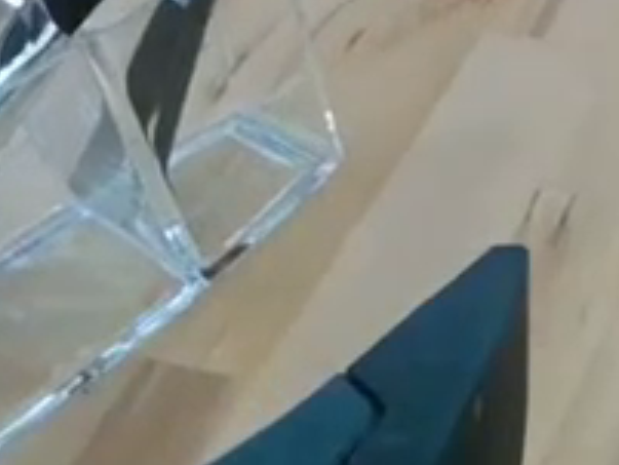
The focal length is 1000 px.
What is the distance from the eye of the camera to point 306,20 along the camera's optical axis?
1.207 feet

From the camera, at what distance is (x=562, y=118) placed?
288 mm

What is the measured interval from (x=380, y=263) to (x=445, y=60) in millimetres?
91

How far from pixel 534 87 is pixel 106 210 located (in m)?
0.13

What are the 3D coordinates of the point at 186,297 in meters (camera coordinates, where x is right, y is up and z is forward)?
(-0.030, -0.016, 0.276)

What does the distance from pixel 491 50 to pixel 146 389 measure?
151 mm

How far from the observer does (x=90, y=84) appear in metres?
0.24

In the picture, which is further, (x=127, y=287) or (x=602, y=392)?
(x=127, y=287)

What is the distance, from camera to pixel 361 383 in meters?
0.08

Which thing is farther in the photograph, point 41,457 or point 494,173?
point 494,173

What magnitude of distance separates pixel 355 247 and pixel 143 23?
0.08 m

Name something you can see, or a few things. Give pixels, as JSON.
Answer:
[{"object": "clear holder", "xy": [35, 226]}]

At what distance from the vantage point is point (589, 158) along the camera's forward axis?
0.27 m

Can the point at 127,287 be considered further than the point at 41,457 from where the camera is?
Yes

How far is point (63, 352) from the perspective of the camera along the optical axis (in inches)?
10.75

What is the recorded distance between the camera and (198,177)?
12.33 inches

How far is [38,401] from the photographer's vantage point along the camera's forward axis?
26.3 cm

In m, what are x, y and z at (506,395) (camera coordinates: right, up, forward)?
(0.017, -0.014, 0.086)
